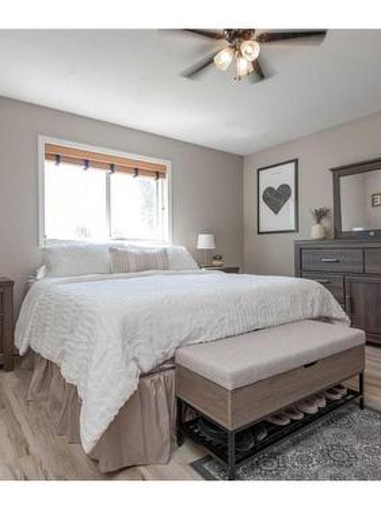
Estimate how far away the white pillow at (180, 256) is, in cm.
353.3
